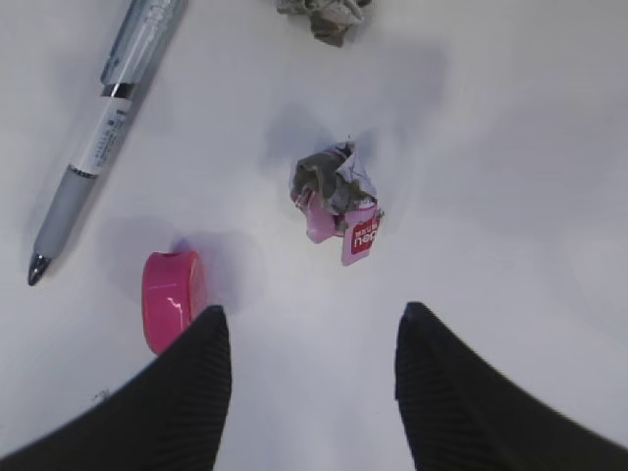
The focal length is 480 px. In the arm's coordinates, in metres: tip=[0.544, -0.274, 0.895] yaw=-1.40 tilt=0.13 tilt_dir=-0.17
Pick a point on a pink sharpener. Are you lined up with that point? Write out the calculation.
Pink sharpener: pixel (173, 284)
Spot straight below the gripper: (298, 213)
Error right in the picture ~ -0.049 m
Error up in the picture ~ -0.019 m
Picture right, in the arm's axes = (cos(yaw), sin(yaw)) = (cos(-1.40), sin(-1.40)) = (0.170, -0.985)
Picture up, in the arm's axes = (-sin(yaw), cos(yaw)) = (0.985, 0.170)
Move = error right * picture right + error up * picture up = -0.049 * (0.170, -0.985) + (-0.019) * (0.985, 0.170) = (-0.027, 0.045) m
Goal = tip + move = (0.544, -0.274) + (-0.027, 0.045) = (0.517, -0.229) m
Length of the move = sqrt((-0.027)**2 + 0.045**2) = 0.052 m
Lined up (within 0.02 m)? 0.052 >= 0.02, so no
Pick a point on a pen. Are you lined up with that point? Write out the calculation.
Pen: pixel (151, 20)
Spot straight below the gripper: (298, 213)
Error right in the picture ~ -0.055 m
Error up in the picture ~ 0.077 m
Picture right, in the arm's axes = (cos(yaw), sin(yaw)) = (cos(-1.40), sin(-1.40)) = (0.170, -0.985)
Picture up, in the arm's axes = (-sin(yaw), cos(yaw)) = (0.985, 0.170)
Move = error right * picture right + error up * picture up = -0.055 * (0.170, -0.985) + 0.077 * (0.985, 0.170) = (0.066, 0.067) m
Goal = tip + move = (0.544, -0.274) + (0.066, 0.067) = (0.610, -0.207) m
Length of the move = sqrt(0.066**2 + 0.067**2) = 0.094 m
Lined up (within 0.02 m)? 0.094 >= 0.02, so no
